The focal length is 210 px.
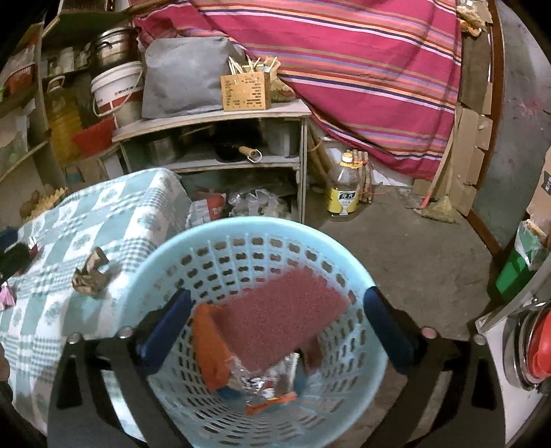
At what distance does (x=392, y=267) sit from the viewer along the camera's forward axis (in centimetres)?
81.5

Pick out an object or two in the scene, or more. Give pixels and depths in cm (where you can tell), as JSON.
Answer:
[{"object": "wooden utensil box", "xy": [244, 91], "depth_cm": 58.1}, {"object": "light blue plastic basket", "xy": [165, 269], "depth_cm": 21.3}, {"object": "yellow-labelled bottle", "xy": [342, 192], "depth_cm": 93.4}, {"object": "white bucket", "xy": [116, 90]}, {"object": "striped cloth", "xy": [362, 69], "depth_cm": 73.6}]

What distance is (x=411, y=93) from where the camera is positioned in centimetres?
78.1

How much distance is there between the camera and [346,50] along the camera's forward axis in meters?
0.682

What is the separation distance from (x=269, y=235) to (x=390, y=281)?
0.734 metres

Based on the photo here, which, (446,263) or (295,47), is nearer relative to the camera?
(295,47)

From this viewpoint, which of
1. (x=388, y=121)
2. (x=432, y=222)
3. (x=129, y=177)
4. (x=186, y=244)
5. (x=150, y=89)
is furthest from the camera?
(x=432, y=222)

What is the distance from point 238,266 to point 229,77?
610 millimetres

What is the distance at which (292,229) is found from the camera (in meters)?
0.243

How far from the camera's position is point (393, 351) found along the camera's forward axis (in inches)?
2.62

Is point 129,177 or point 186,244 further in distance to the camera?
point 129,177

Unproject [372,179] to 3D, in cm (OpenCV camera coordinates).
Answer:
(60.5, -29.3, 122.3)

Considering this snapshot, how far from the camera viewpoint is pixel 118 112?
2.272ft

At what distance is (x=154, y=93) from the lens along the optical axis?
0.694m

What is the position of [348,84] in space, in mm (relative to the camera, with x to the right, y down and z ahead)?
(339, -664, 795)

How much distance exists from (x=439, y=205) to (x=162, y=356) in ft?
4.714

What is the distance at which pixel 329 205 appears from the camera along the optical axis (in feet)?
3.326

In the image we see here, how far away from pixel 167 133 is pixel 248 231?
783mm
